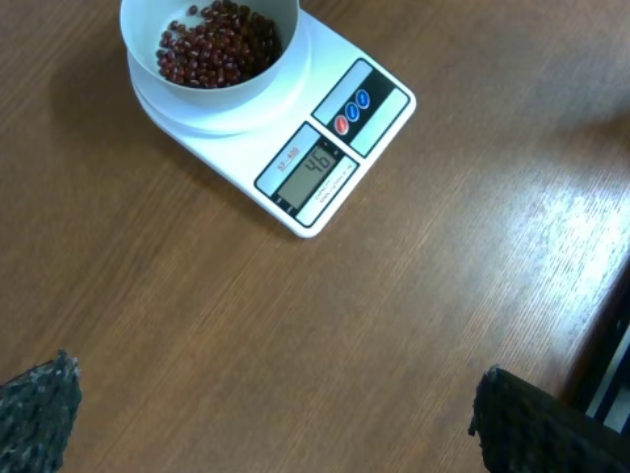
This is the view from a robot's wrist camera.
Find the distance between the spot at (277, 431) and the camera.
a. 0.307 metres
b. 0.655 metres
a
How much distance lies between the spot at (30, 153) and the spot at (383, 272), point to point?
a. 0.065 metres
b. 0.141 metres
c. 0.305 metres
d. 0.030 metres
c
What distance separates the spot at (95, 301) from the camera?
a. 0.314 metres
b. 0.449 metres
a
How far is the spot at (616, 66) away from the spot at (508, 96)?
a. 0.254 metres
b. 0.164 metres
c. 0.107 metres
d. 0.391 metres
c
Compare the spot at (30, 153) with the spot at (616, 66): which one is closer to the camera?
a. the spot at (30, 153)
b. the spot at (616, 66)
a
Range to the spot at (508, 96)?
a. 0.249 metres
b. 0.590 metres
c. 0.909 metres
d. 0.383 metres
d
Give the depth of the spot at (64, 32) relative to the camera.
a. 0.200 metres
b. 0.362 metres
b
Where along the depth axis is the spot at (383, 272), counting from the camera?
a. 0.340 metres
b. 0.082 metres
c. 0.131 metres
d. 0.211 metres
a
